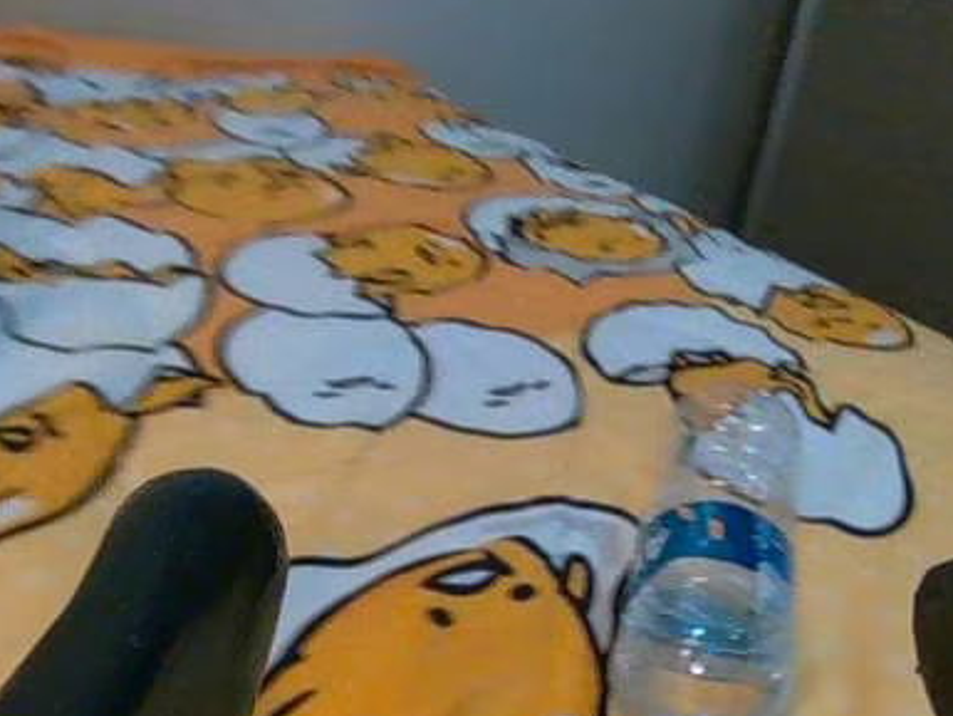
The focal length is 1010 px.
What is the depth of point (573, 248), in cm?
74.9
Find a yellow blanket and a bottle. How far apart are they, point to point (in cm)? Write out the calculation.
Yellow blanket: pixel (40, 271), depth ≈ 59.2 cm
Bottle: pixel (699, 657), depth ≈ 33.8 cm
Offset across the image ≈ 39.1 cm
Depth offset = 59.2 - 33.8 = 25.4 cm
Straight-line distance = sqrt(offset across the image^2 + depth offset^2) = sqrt(39.1^2 + 25.4^2) = 46.6 cm
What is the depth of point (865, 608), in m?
0.411
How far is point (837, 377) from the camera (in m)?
0.599
